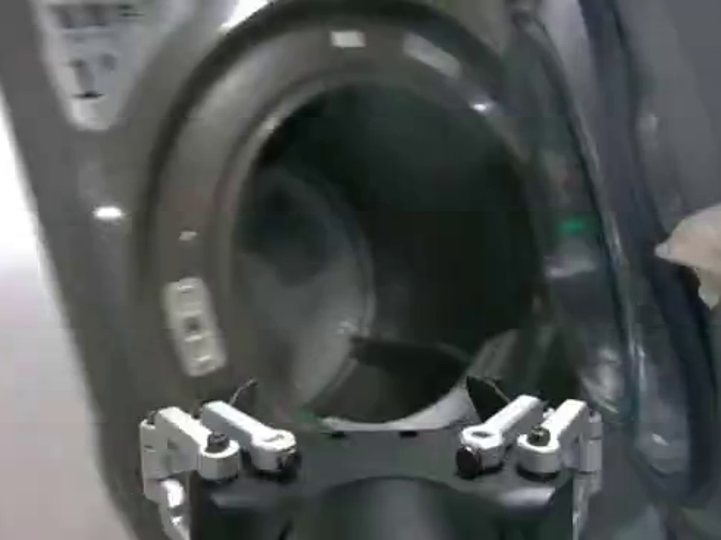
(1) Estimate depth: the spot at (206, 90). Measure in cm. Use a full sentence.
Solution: The camera is separated from the spot at (206, 90) by 42cm.
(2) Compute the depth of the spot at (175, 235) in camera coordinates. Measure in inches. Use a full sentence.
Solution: The spot at (175, 235) appears at a camera distance of 16in.
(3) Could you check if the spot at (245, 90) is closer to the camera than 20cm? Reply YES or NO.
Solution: NO
